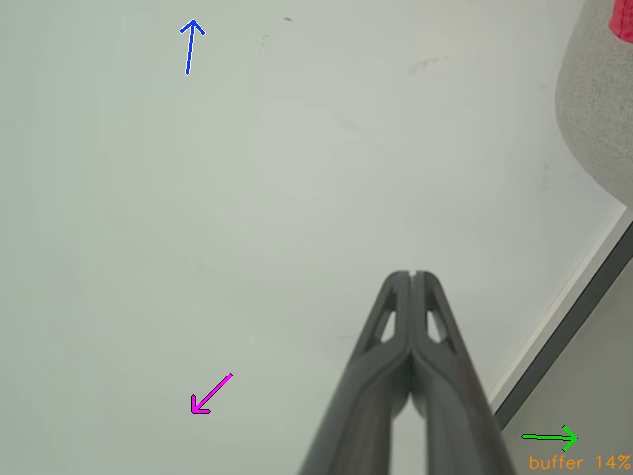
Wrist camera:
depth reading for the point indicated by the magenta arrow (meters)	0.820
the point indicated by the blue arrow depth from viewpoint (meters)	0.546
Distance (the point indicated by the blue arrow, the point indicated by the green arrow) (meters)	0.786
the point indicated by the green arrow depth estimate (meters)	0.609
